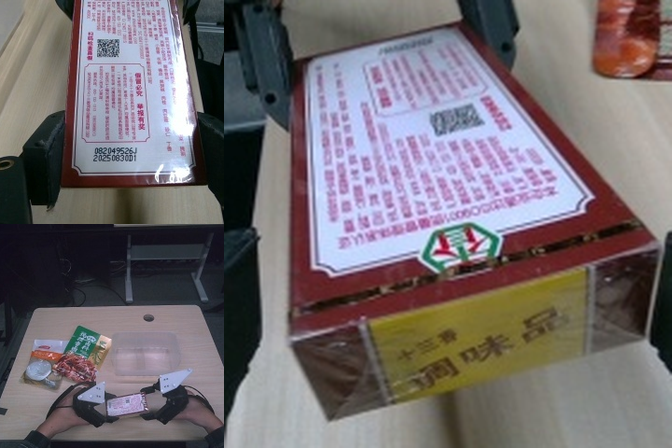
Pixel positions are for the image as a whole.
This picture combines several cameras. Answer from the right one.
Checking: how far is the spot at (290, 447) from my camera right now, in millimeters?
~160 millimetres
Checking: how far is the spot at (417, 104) from my camera right now, in millimeters?
~132 millimetres
Checking: how far is the box @ (438, 243) from my camera right now, in millimeters?
~97 millimetres
Checking: how far is the spot at (656, 216) from my camera right now, in millimeters?
~211 millimetres
Checking: how far is the spot at (268, 377) from my camera right now, in millimeters?
~176 millimetres
Checking: how far is the spot at (350, 331) from my camera right now, in millimeters?
~84 millimetres
